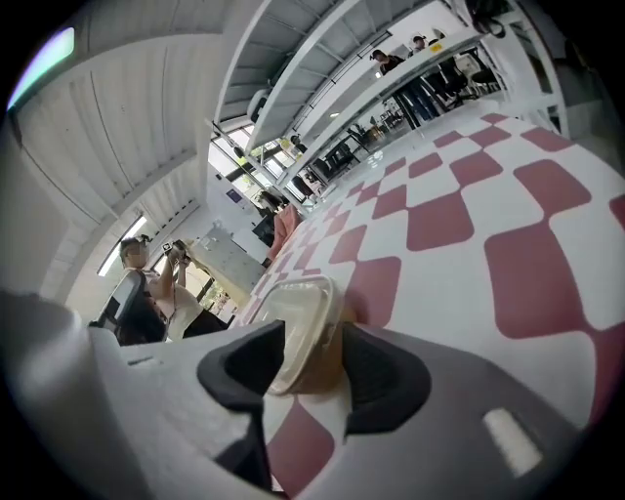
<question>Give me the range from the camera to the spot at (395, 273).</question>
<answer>Roughly 14.1 cm</answer>
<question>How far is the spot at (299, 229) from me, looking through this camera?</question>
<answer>Roughly 66.7 cm</answer>
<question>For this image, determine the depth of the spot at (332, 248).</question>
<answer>Roughly 28.6 cm</answer>
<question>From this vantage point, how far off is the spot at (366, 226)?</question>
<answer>Roughly 24.5 cm</answer>
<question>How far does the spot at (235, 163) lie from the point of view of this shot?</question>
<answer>Roughly 438.4 cm</answer>
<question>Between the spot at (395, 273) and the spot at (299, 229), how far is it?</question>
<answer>Roughly 55.8 cm</answer>
